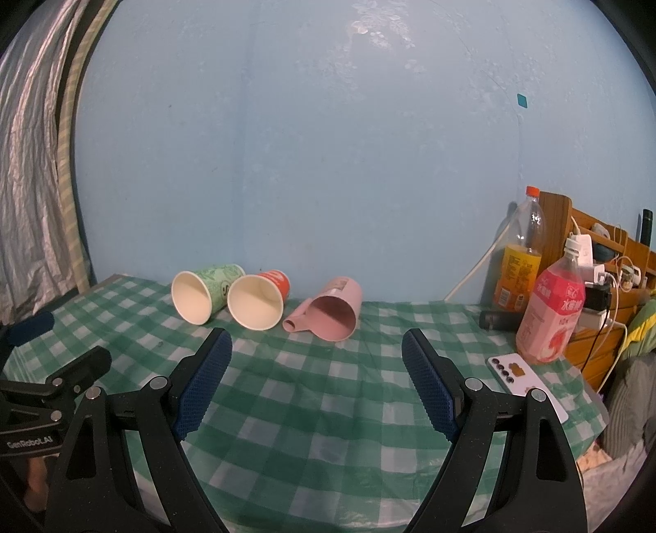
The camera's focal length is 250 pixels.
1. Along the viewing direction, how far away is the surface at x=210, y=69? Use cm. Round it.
~35 cm
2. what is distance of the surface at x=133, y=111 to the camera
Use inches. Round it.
~15 in
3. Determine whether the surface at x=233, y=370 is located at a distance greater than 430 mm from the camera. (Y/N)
N
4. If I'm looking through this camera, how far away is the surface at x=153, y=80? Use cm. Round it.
~36 cm
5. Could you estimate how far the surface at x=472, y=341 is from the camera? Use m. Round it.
~0.34 m
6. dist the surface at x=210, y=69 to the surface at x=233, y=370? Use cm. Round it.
~53 cm
